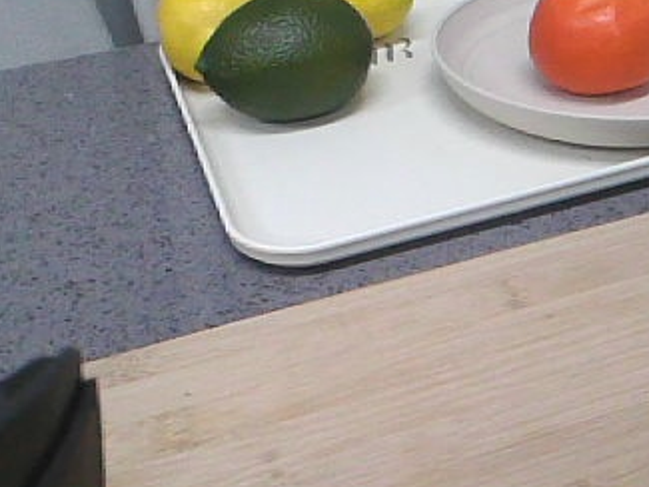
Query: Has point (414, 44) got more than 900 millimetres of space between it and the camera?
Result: No
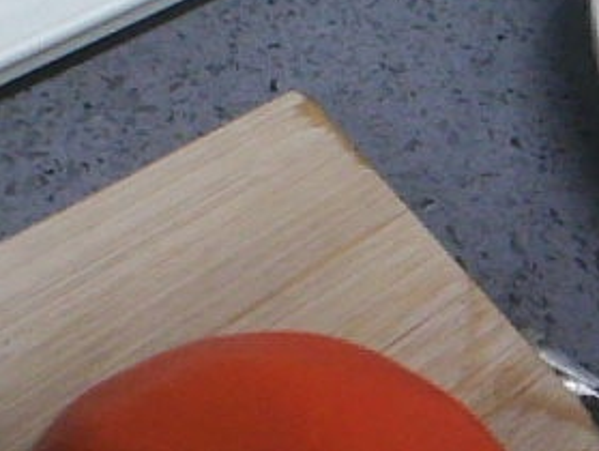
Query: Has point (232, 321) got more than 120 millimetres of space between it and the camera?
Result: Yes
